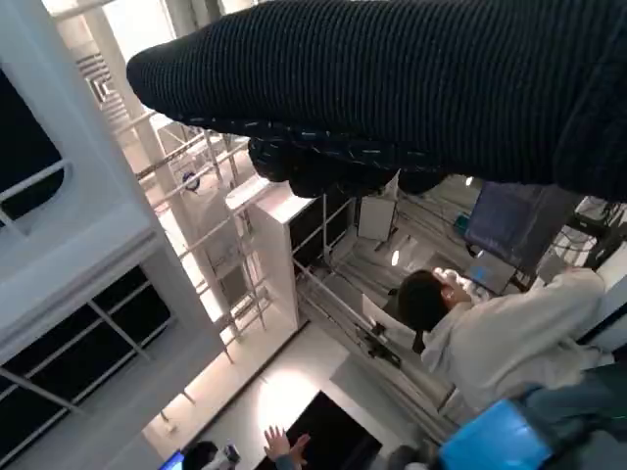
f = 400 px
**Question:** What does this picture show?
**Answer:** A tilted view of an indoor workspace with white frames and railings, a person in a light top, and a ribbed black gripper finger across the top.

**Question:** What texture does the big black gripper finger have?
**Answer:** Fine parallel ridges

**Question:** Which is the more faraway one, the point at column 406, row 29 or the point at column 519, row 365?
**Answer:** point at column 519, row 365

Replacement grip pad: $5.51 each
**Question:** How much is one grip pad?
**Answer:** One grip pad costs $5.51.

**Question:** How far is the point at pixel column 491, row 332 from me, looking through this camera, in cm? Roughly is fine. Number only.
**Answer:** 115

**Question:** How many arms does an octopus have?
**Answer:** Eight arms

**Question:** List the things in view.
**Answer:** There is a ribbed black gripper, a person in a light top, a raised hand, white railings, dark panels and a blurry blue object.

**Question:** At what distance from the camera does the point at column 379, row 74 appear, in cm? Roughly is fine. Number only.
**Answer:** 7

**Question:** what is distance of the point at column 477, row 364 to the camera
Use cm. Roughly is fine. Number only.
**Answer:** 116

